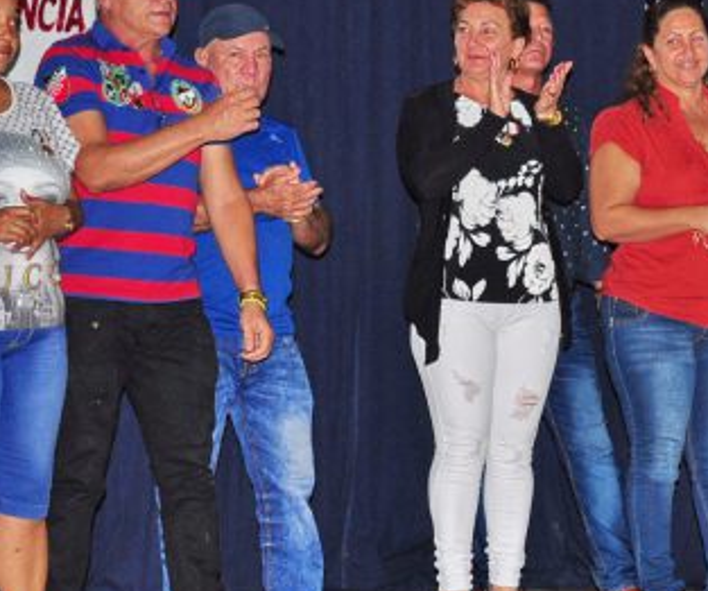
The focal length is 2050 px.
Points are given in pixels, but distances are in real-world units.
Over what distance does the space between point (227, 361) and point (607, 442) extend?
1299 mm

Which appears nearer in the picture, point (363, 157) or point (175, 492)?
point (175, 492)

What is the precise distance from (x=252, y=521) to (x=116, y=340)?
4.80 feet

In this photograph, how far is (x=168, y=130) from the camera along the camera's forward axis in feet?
13.8

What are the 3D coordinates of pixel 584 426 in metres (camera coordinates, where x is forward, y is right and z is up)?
(5.53, 0.62, -0.36)

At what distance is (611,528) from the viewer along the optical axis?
5.48m

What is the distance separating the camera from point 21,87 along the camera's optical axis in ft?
14.0

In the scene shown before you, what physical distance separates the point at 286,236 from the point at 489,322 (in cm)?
52

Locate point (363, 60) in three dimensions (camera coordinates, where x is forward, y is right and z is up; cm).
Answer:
(586, 3, 67)

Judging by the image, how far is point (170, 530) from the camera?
4433mm

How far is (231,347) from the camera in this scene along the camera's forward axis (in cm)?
473

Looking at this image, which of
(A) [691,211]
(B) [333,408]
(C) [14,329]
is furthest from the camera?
(B) [333,408]

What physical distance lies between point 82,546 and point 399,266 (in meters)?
1.75

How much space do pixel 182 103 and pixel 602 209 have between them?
44.0 inches

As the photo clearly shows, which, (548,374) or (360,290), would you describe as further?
(360,290)

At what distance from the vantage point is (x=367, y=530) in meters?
5.89

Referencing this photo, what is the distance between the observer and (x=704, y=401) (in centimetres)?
499

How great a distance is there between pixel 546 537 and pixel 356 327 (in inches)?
35.6

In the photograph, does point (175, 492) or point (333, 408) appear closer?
point (175, 492)

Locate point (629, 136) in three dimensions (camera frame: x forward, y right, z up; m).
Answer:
(4.94, 0.67, 0.38)

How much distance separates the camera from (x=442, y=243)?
481 cm

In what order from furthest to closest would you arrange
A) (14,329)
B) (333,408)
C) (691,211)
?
(333,408), (691,211), (14,329)

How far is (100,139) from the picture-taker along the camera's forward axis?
4.30 m
